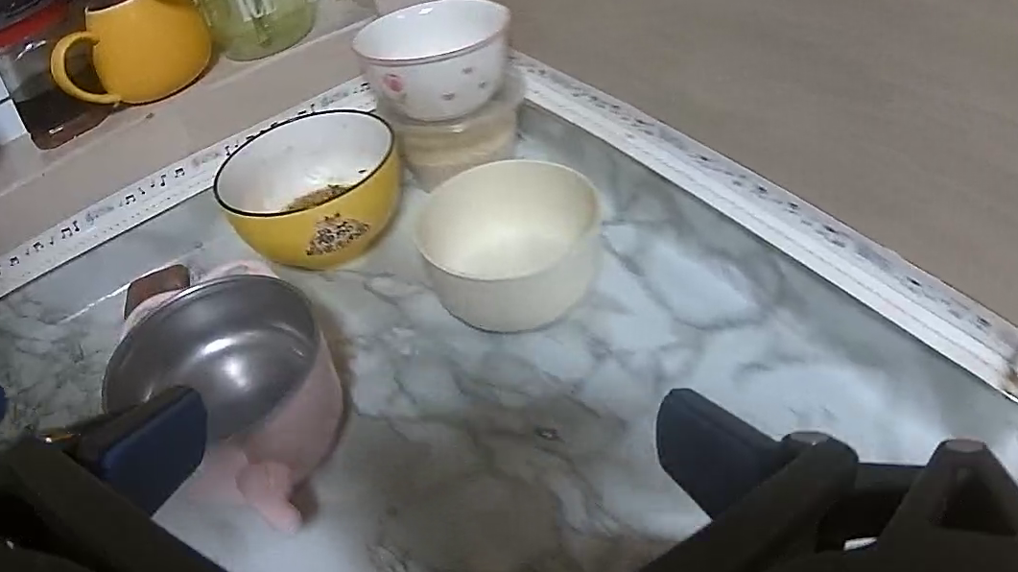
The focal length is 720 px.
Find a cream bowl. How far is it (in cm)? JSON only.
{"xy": [508, 242], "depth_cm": 48.1}
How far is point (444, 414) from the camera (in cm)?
38.9
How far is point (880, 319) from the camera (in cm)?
31.1
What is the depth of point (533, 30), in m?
0.521
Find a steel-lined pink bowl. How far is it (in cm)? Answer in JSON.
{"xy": [220, 352], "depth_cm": 41.1}
